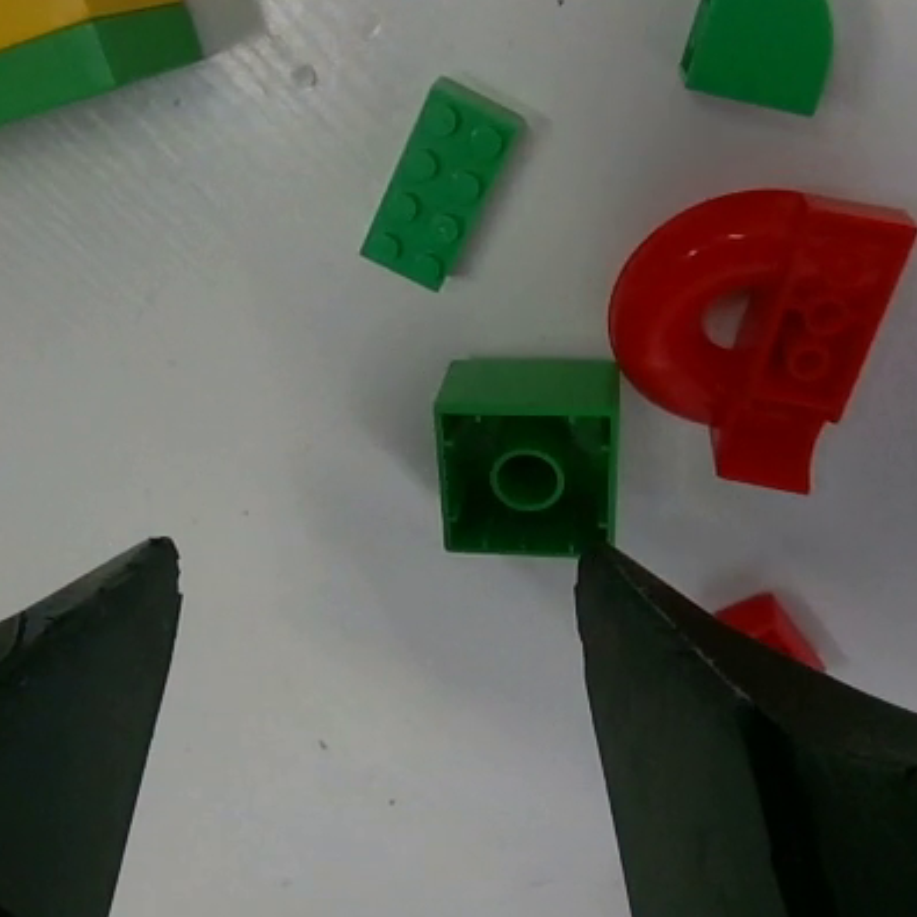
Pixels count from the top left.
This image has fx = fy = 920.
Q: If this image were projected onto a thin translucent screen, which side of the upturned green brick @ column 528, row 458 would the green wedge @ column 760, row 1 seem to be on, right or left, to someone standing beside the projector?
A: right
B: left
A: A: right
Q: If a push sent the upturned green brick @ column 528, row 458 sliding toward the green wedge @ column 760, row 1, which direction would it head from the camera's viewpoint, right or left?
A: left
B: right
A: B: right
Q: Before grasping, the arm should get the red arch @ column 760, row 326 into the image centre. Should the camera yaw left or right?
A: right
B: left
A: A: right
